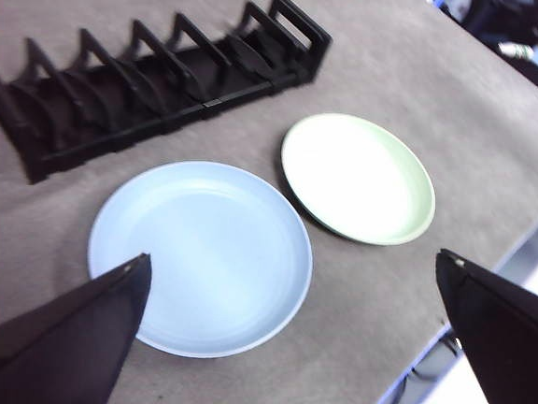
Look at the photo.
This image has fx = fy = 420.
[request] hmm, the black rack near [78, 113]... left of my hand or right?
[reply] Left.
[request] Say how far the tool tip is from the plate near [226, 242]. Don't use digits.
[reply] Thirty centimetres.
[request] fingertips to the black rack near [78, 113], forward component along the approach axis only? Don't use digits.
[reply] Twenty-seven centimetres.
